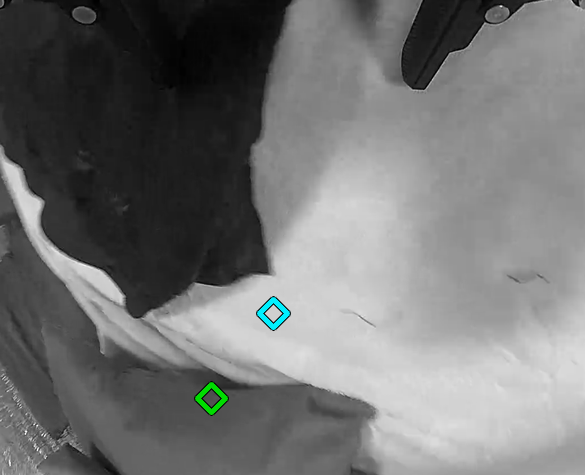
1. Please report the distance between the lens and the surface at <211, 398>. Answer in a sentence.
It's about 25.7 centimetres away.
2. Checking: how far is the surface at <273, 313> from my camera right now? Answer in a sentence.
It's about 18.6 centimetres away.
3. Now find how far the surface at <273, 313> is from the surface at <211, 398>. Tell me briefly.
Roughly 12.8 centimetres.
